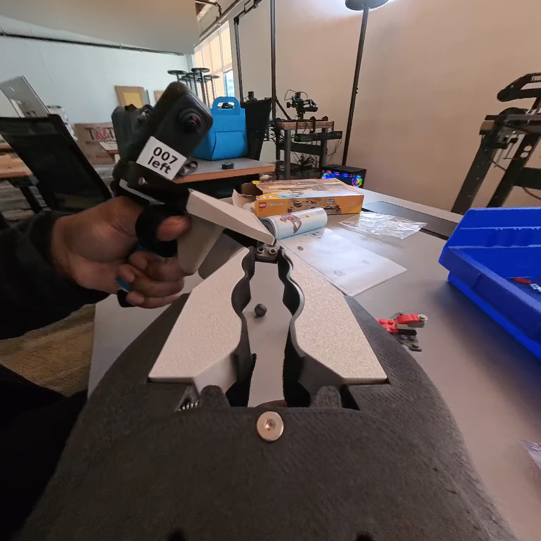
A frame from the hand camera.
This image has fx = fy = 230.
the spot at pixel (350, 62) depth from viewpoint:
2.701 m
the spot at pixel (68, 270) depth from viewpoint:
0.210 m
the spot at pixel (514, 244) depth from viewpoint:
0.306 m
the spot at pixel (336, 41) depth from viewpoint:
2.756 m
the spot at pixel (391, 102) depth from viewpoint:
2.470 m
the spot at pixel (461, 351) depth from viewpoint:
0.229 m
